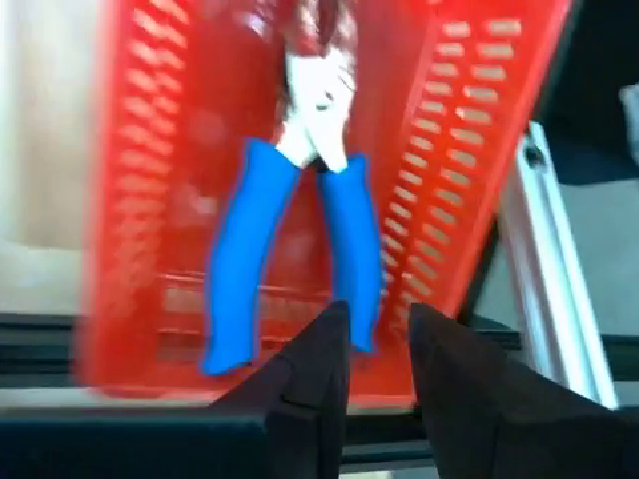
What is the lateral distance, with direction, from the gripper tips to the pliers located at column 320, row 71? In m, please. Left: 0.017 meters
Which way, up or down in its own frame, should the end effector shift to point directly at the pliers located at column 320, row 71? Up
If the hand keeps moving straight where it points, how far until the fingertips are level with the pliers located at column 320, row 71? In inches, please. About 2.5 inches
